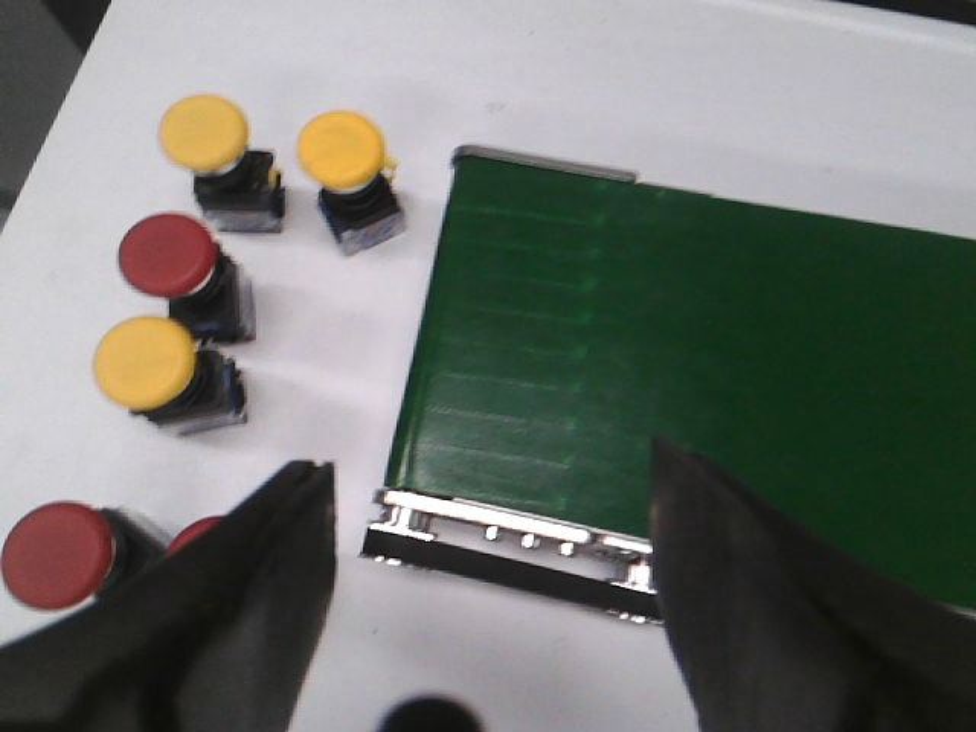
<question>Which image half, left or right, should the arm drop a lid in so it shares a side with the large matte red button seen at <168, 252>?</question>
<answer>left</answer>
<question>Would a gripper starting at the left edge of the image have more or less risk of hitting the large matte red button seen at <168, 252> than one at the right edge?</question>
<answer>more</answer>
